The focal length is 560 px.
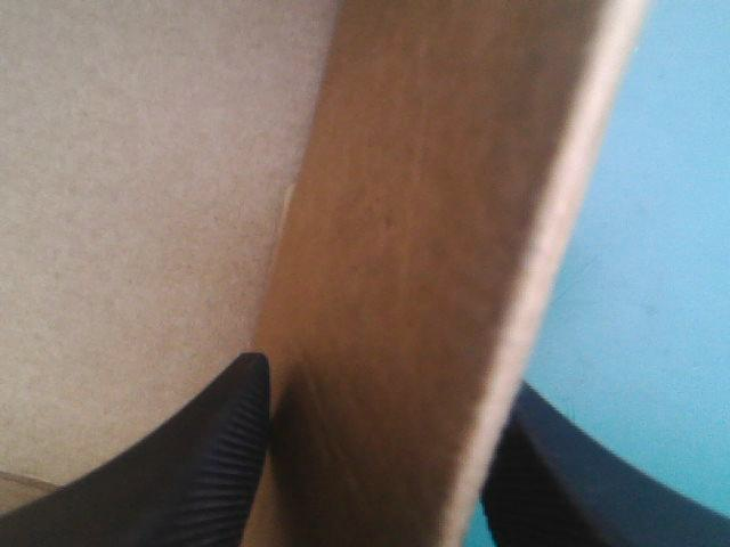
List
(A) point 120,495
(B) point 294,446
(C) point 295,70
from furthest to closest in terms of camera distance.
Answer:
(C) point 295,70, (B) point 294,446, (A) point 120,495

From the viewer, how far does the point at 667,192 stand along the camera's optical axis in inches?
5.97

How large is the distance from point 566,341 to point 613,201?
4.2cm

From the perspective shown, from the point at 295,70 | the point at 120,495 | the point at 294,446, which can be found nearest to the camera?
the point at 120,495

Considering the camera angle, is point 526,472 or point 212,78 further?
point 212,78

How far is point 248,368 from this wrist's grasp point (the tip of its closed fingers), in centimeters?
2.9

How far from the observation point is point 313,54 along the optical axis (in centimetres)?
15.2

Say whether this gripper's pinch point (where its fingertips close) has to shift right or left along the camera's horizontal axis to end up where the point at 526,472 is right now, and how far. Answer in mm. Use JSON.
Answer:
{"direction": "right", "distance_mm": 24}

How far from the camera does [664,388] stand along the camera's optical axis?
0.537ft

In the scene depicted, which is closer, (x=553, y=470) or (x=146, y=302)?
(x=553, y=470)

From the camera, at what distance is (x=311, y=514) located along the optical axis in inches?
3.98

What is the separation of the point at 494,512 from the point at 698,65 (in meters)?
0.120

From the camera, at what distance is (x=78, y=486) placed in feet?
0.233

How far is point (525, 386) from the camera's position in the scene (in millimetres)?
104

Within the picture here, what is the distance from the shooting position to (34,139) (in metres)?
0.162

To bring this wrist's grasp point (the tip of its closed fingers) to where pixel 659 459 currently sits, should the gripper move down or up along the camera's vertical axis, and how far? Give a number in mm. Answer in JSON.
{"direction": "down", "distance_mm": 31}

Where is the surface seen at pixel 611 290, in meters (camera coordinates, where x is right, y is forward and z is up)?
(0.069, 0.159, -0.012)

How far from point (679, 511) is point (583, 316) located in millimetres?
97

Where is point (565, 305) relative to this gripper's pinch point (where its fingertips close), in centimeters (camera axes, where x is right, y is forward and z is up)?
(5.6, 3.8, 1.5)

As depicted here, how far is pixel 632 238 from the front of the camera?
0.155 m

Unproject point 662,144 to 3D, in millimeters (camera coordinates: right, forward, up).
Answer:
(78, 149, 27)

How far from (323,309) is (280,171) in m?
0.059

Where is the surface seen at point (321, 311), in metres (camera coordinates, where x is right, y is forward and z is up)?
(-0.009, 0.115, -0.013)

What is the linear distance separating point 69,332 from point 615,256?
0.529 feet

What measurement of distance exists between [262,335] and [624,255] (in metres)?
0.102

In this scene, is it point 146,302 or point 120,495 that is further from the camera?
point 146,302

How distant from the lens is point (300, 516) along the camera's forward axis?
105mm
